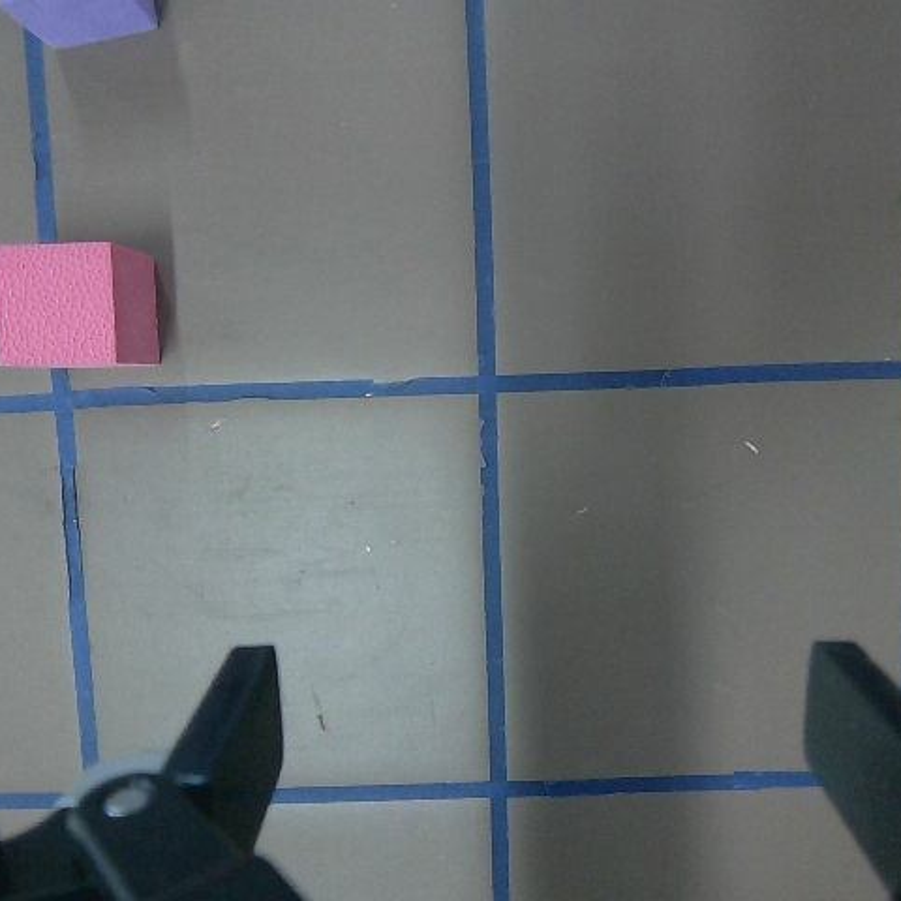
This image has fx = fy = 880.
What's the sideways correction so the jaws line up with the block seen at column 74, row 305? 215 mm to the left
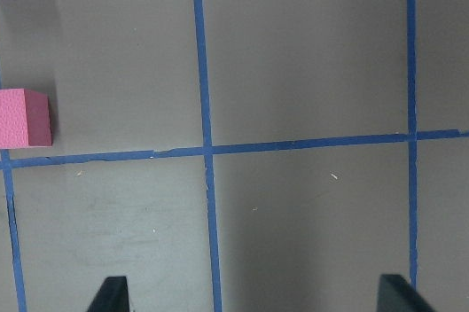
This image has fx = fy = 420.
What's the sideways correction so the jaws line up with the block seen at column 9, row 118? 236 mm to the left
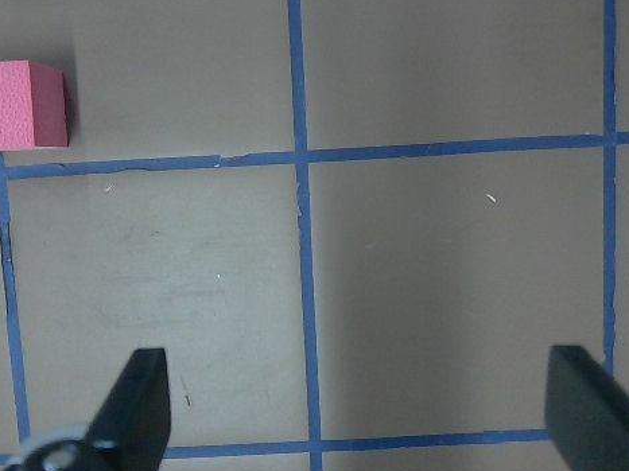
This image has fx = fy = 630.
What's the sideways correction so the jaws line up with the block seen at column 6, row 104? 227 mm to the left
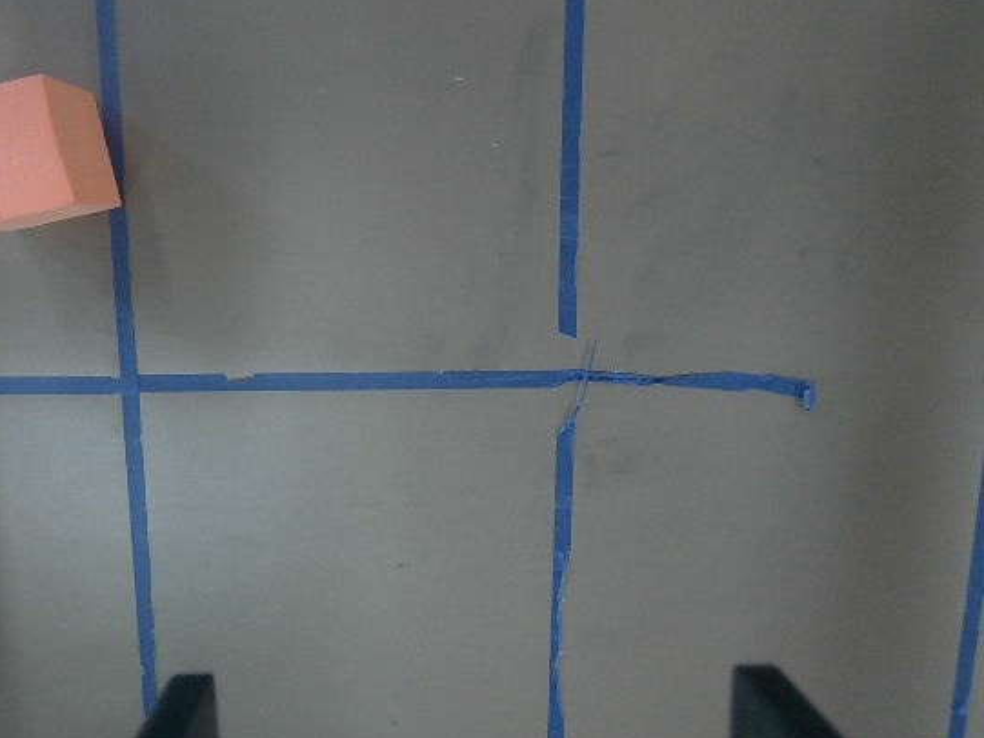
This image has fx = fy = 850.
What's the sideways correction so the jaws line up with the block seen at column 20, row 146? 192 mm to the left
